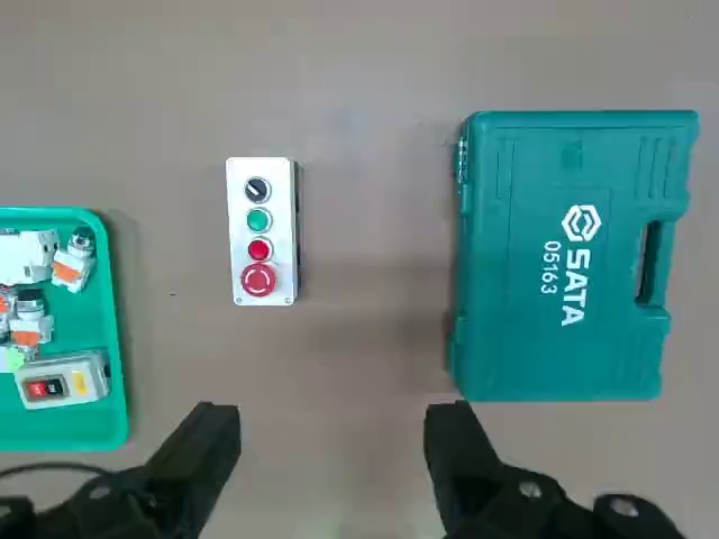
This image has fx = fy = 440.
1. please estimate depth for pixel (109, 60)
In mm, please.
Close to 517 mm.
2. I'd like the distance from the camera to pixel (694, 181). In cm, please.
About 55 cm.
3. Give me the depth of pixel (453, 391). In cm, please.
Roughly 61 cm from the viewpoint.
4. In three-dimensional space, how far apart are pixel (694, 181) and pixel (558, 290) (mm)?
roughly 243 mm
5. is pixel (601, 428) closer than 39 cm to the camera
No
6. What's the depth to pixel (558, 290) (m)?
Around 0.50 m.
